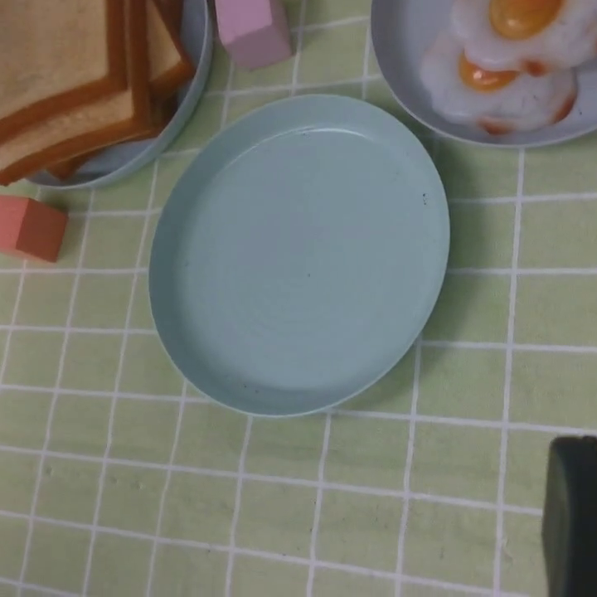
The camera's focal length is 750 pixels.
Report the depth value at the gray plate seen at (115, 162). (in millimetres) ~493 mm
